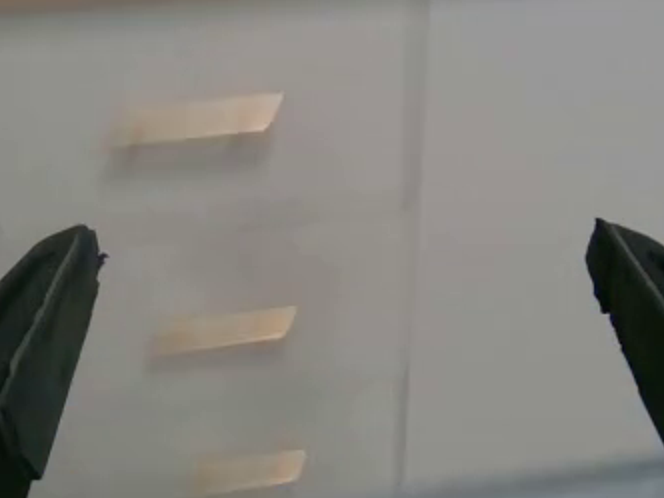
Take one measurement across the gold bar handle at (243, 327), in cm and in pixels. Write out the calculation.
Physical span ≈ 14.4 cm
Edge pixels: (155, 339), (292, 322)
Span in pixels = √((292 - 155)² + (339 - 322)²) = 138 px
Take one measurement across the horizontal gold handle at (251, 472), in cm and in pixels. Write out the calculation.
Physical span ≈ 13.9 cm
Edge pixels: (194, 480), (303, 465)
Span in pixels = √((303 - 194)² + (480 - 465)²) = 110 px
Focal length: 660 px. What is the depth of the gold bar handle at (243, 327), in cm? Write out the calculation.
Depth = focal length × physical span / span in pixels = 660 × 14.4 / 138 = 68.9 cm
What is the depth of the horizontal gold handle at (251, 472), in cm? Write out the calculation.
Depth = focal length × physical span / span in pixels = 660 × 13.9 / 110 = 83.4 cm
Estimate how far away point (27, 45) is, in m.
0.507
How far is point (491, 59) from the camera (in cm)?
57.1
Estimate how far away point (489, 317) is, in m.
0.728
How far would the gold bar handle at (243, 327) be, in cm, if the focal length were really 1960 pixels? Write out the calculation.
Depth = focal length × physical span / span in pixels = 1960 × 14.4 / 138 = 204.5 cm
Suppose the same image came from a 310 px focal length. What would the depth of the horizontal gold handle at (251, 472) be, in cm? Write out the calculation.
Depth = focal length × physical span / span in pixels = 310 × 13.9 / 110 = 39.2 cm
